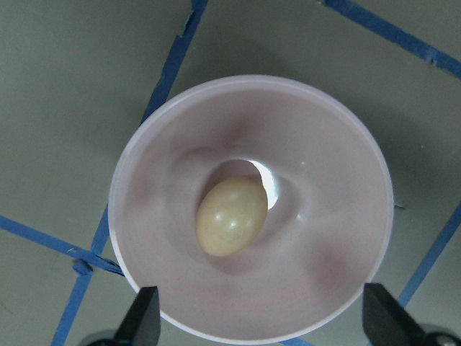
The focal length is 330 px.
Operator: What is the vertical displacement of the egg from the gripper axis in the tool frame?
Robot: 1.2 inches up.
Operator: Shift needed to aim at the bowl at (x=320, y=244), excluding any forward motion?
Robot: Slide 1.9 inches to the right and 0.1 inches up.
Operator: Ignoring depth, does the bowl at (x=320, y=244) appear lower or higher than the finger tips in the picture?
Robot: In the picture, the bowl at (x=320, y=244) appears higher than the finger tips.
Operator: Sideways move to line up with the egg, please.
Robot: Around 0.5 inches to the left.
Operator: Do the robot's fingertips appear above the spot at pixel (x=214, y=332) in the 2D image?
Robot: Yes.
